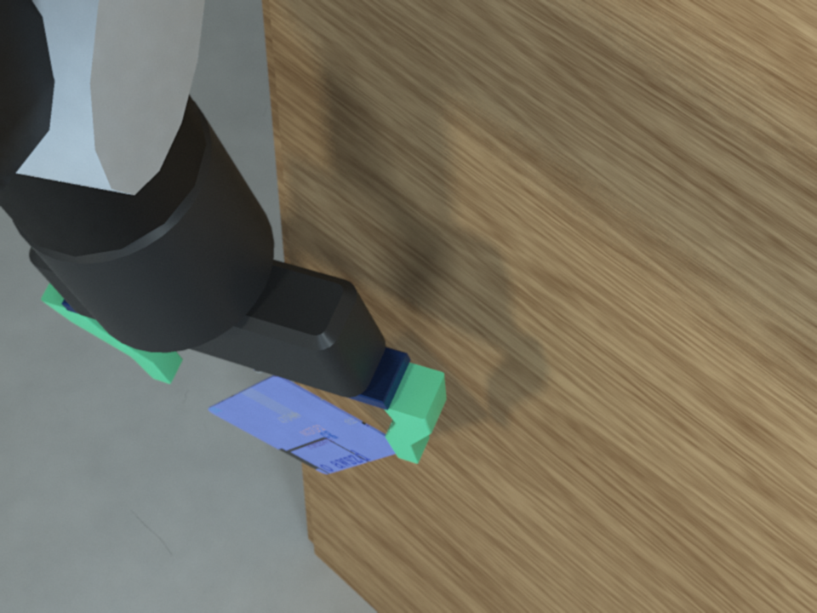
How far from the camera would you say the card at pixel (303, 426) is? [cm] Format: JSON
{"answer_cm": 62.2}
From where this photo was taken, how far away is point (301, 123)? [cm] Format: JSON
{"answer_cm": 61.7}
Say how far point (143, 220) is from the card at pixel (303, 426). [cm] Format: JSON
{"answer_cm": 18.7}
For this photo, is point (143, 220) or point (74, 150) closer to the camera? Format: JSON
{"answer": "point (74, 150)"}
